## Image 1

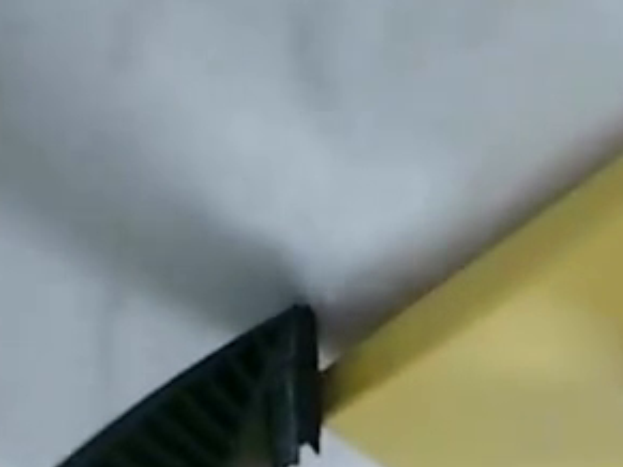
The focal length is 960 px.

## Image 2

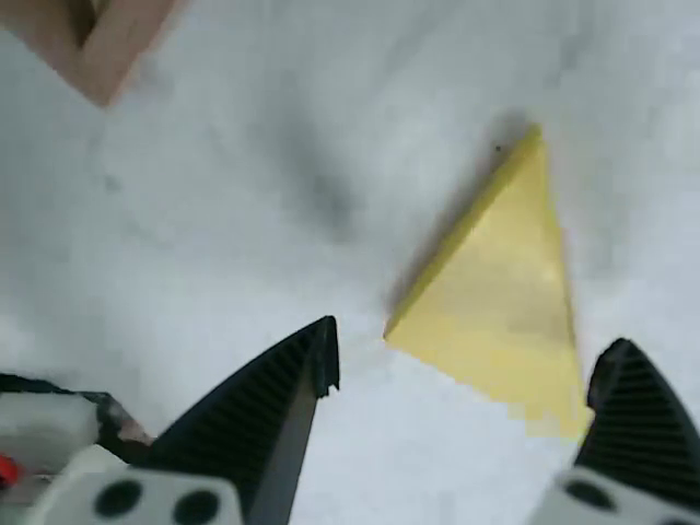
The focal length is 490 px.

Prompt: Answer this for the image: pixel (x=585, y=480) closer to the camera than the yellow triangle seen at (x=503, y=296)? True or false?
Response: true

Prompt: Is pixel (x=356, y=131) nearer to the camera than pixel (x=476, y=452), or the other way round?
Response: pixel (x=356, y=131)

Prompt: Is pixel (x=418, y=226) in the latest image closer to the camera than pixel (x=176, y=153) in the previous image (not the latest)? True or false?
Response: false

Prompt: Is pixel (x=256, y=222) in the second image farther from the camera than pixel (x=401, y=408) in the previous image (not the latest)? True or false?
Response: true

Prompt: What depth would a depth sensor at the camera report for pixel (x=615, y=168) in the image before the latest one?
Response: 9.6 centimeters

